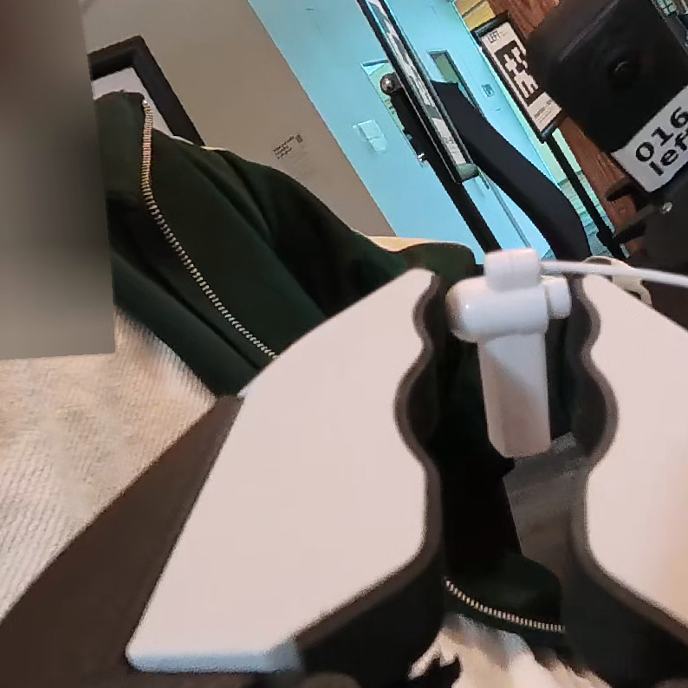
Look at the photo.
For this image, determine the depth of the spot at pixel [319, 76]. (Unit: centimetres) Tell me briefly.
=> 453.0 centimetres or so.
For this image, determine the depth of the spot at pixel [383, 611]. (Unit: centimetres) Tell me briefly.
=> 7.1 centimetres or so.
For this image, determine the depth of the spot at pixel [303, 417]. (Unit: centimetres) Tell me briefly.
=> 9.6 centimetres or so.
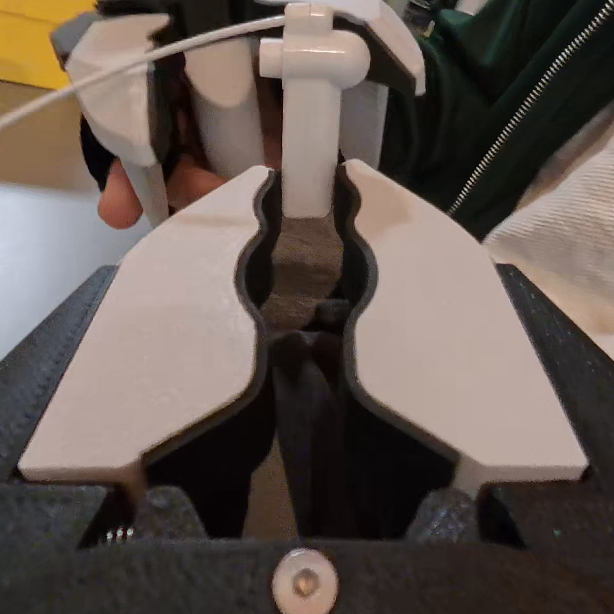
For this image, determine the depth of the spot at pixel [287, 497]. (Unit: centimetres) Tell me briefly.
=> 20.9 centimetres or so.
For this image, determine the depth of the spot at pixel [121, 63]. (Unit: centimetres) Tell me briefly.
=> 12.7 centimetres or so.
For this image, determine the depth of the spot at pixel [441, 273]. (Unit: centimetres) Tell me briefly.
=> 9.2 centimetres or so.
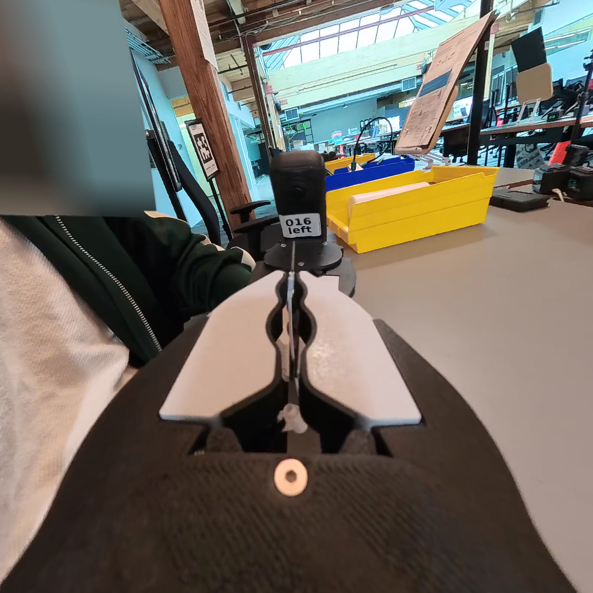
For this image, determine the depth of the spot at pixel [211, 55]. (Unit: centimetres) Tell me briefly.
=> 158.4 centimetres or so.
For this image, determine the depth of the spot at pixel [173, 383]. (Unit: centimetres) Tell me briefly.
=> 7.2 centimetres or so.
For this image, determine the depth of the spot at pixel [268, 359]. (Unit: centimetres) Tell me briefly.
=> 8.0 centimetres or so.
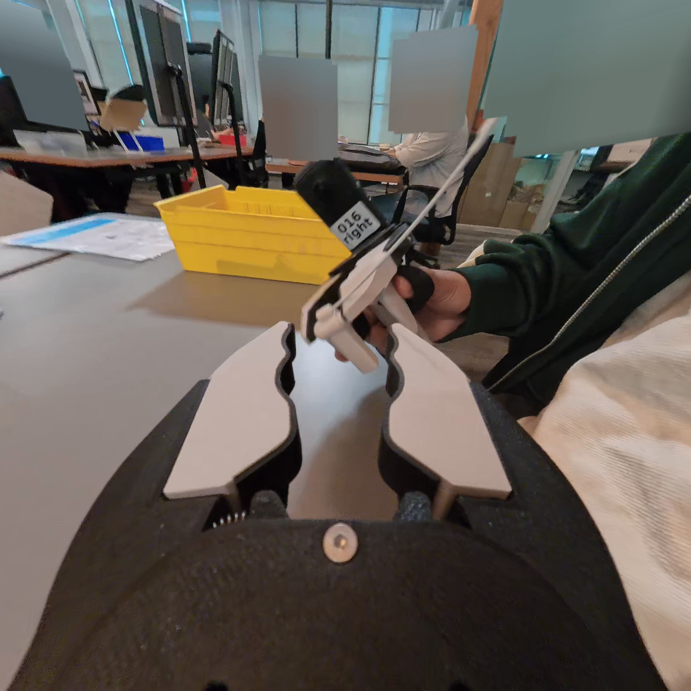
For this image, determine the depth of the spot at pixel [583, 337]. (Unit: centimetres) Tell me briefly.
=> 28.2 centimetres or so.
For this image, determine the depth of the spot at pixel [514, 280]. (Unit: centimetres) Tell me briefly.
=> 32.0 centimetres or so.
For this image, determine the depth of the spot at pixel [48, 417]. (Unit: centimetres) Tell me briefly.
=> 23.1 centimetres or so.
